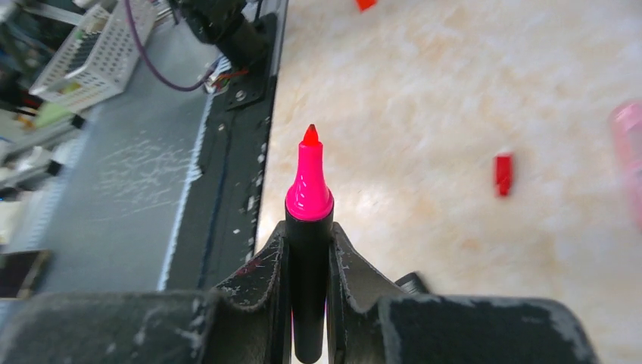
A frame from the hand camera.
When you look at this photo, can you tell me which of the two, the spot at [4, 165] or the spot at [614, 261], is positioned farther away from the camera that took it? the spot at [4, 165]
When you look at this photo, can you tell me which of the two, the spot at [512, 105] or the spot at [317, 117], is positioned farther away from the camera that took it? the spot at [317, 117]
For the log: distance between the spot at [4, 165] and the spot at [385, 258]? about 98.4 cm
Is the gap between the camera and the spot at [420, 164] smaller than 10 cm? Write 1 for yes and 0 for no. 0
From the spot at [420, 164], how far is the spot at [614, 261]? about 15.2 cm
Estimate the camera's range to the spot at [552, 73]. about 28.5 cm
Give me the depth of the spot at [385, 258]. about 27.9 cm
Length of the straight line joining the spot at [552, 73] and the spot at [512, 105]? about 4.4 cm
